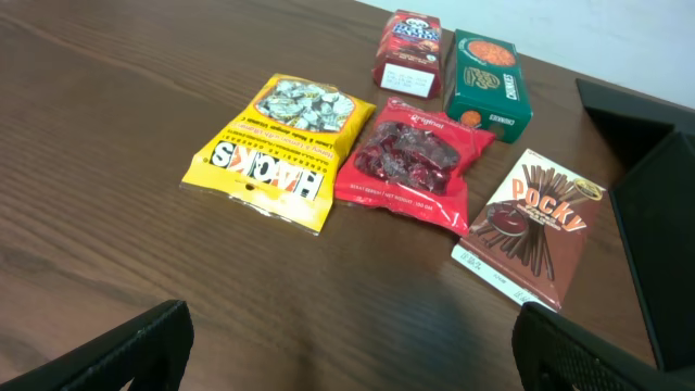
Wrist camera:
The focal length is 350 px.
If horizontal pixel positions are counted from the image's right edge, is the yellow packet at pixel (268, 162)'s value larger or smaller than the gripper's?
Larger
To slide the teal biscuit box at pixel (485, 96) away from the centre of the photo, which side of it should I push, left or right?
Left
Which way should the teal biscuit box at pixel (485, 96) be pushed to move it toward the nearest side edge of the photo, right or left?
Right
